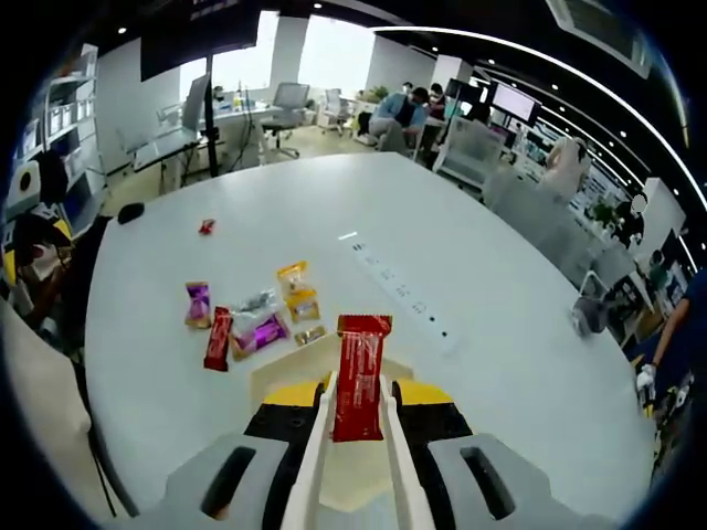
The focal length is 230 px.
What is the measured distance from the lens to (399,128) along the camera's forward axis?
187.2 centimetres

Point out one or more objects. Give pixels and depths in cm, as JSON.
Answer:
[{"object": "red snack bar", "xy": [359, 373], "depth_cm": 13.2}]

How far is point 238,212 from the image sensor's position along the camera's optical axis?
1.575 ft

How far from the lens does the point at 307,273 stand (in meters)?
0.392

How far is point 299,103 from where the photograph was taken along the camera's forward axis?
7.083 feet

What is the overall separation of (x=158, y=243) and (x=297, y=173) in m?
0.450

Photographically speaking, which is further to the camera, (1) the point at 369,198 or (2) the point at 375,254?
(1) the point at 369,198

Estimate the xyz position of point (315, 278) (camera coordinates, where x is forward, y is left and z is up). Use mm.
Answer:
(387, 70, -10)

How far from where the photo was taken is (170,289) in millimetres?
309

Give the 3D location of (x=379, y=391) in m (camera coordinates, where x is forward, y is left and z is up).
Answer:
(0.124, -0.013, -0.069)

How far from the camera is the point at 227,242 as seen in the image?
40.9 centimetres

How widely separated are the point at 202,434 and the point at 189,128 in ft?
3.155

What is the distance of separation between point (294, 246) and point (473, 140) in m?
1.810

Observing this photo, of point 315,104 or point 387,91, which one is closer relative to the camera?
point 387,91

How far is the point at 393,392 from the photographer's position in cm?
9.6

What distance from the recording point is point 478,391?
287mm

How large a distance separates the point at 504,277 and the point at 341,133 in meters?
4.199

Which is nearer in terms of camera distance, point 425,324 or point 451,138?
point 425,324
